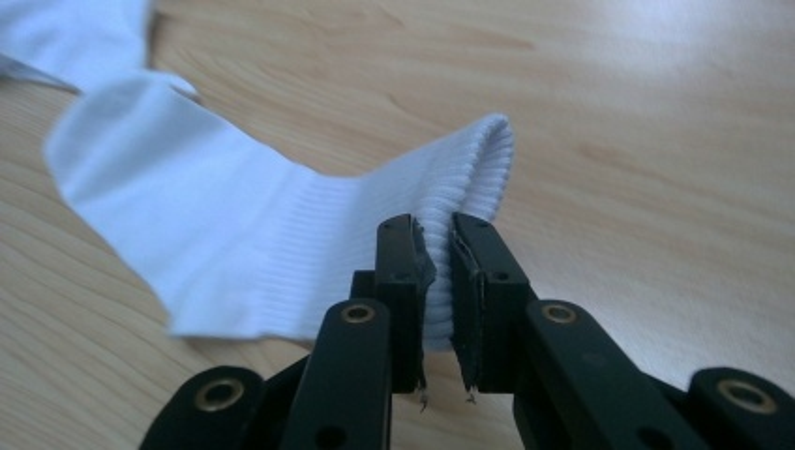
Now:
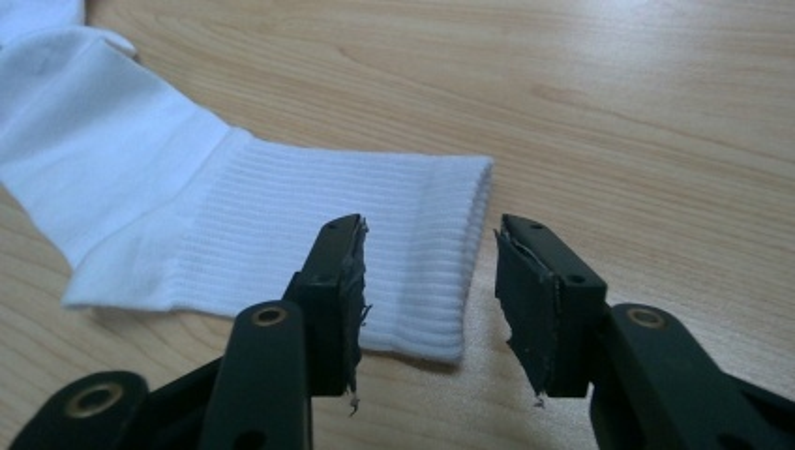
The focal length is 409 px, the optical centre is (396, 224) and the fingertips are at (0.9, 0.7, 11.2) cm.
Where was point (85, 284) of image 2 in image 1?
[187, 316]
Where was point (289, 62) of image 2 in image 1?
[343, 107]
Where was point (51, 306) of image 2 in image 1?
[132, 342]
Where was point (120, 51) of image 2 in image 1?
[184, 95]
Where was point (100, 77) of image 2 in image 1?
[167, 120]
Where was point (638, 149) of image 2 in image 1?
[680, 214]
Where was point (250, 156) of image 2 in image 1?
[314, 192]
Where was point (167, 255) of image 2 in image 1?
[251, 288]
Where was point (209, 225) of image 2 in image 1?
[284, 258]
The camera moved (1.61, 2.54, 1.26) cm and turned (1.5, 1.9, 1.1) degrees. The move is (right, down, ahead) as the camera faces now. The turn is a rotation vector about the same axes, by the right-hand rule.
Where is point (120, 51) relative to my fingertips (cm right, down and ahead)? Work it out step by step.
In image 1: (184, 95)
Lens distortion: small
Corrected for the turn = (184, 95) rotated by (-1.5, -1.9, -1.1) degrees = (166, 109)
Parallax in y = 109 - 51 = 58 px
Pixels from centre = 109 - 224 = -115 px
Depth = (focal length × move down - pixels from centre × move ahead) / parallax = (409 × 2.54 - (-115) × 1.26) / 58 = (1038.86 - (-144.9)) / 58 = 1183.76 / 58 = 20.4 cm
Right of the camera ≈ -14.0 cm
Down from the camera ≈ -8.7 cm
From the fingertips = (right, down, depth) - fingertips = (-14.0, -8.7, 20.4) - (0.9, 0.7, 11.2) = (-14.9, -9.4, 9.2) cm
Is that point where the fingertips would close? no
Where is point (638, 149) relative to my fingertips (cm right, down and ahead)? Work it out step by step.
In image 1: (680, 214)
Lens distortion: small
Corrected for the turn = (680, 214) rotated by (-1.5, -1.9, -1.1) degrees = (660, 220)
Parallax in y = 220 - 149 = 71 px
Pixels from centre = 220 - 224 = -4 px
Depth = (focal length × move down - pixels from centre × move ahead) / parallax = (409 × 2.54 - (-4) × 1.26) / 71 = (1038.86 - (-5.04)) / 71 = 1043.9 / 71 = 14.7 cm
Right of the camera = (x - centre x) × depth / focal length = (638 - 396) × 14.7 / 409 = 8.7 cm
Down from the camera = (y - centre y) × depth / focal length = (149 - 224) × 14.7 / 409 = -2.7 cm
From the fingertips = (right, down, depth) - fingertips = (8.7, -2.7, 14.7) - (0.9, 0.7, 11.2) = (7.8, -3.4, 3.5) cm
Is that point where the fingertips would close? no
